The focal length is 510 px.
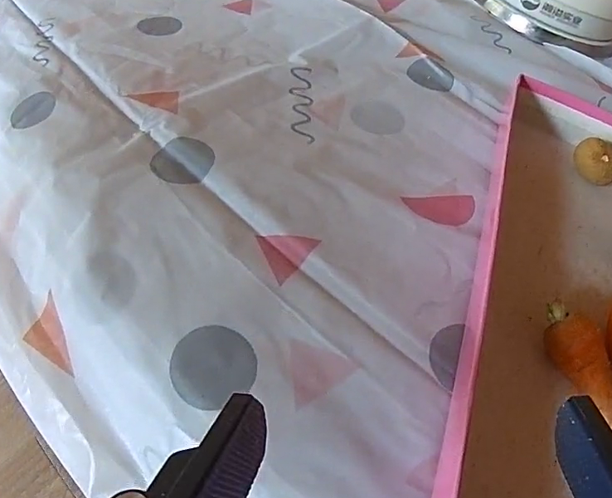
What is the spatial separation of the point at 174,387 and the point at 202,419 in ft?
0.051

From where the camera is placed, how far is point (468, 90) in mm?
301

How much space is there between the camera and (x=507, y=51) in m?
0.343

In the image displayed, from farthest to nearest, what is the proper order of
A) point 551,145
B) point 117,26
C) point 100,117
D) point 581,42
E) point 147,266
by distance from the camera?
point 581,42 → point 117,26 → point 551,145 → point 100,117 → point 147,266

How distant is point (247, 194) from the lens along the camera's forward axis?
0.222 meters

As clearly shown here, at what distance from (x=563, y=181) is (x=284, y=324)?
179 millimetres

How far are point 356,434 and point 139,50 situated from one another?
0.254m

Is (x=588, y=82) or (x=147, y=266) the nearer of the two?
(x=147, y=266)

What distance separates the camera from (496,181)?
0.209m

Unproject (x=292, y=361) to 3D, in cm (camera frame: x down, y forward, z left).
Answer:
(3.9, 17.6, 0.5)

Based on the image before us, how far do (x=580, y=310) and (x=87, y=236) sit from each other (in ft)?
0.708

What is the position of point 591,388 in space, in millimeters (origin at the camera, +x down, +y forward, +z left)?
(54, 167, -107)

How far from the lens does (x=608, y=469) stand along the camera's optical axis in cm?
7.5

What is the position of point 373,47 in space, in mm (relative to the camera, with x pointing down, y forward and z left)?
(-133, 316, -40)

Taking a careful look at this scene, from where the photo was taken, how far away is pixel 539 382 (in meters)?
0.177

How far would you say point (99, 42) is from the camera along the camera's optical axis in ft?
0.952

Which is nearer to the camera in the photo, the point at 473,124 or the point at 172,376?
the point at 172,376

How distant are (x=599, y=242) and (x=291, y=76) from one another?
0.640 feet

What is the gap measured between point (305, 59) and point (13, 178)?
0.183 meters

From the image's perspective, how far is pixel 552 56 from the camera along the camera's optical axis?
0.348 meters

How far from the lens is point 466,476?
15.2cm

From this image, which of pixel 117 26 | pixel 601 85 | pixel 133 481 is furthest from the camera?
pixel 601 85

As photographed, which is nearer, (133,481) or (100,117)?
(133,481)
